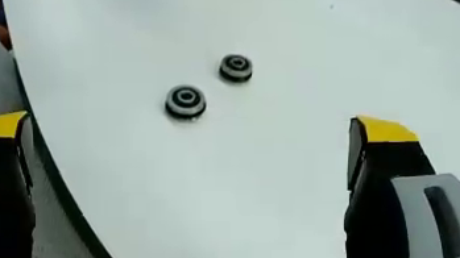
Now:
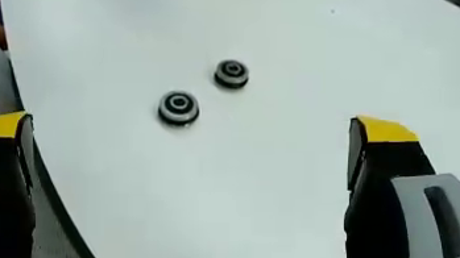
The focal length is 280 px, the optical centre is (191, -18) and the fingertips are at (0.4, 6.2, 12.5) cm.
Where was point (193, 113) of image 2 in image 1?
[200, 107]
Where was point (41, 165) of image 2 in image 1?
[50, 162]
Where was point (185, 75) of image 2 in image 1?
[188, 72]
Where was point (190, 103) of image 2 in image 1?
[197, 97]
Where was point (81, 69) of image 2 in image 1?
[84, 66]
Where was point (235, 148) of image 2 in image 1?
[241, 141]
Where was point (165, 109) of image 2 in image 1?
[172, 103]
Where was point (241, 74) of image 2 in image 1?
[246, 68]
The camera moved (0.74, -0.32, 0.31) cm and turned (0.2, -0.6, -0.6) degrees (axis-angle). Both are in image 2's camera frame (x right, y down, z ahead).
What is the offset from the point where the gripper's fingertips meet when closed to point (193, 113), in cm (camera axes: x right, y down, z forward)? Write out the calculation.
In image 1: (200, 107)
Lens distortion: too large to triangulate
Depth ≈ 27.2 cm
Right of the camera ≈ 0.3 cm
Down from the camera ≈ 13.9 cm
Offset = (right, down, depth) − fingertips = (0.3, 13.9, 27.2) − (0.4, 6.2, 12.5) = (-0.1, 7.7, 14.7) cm
Would closing now pinch that exact spot? no
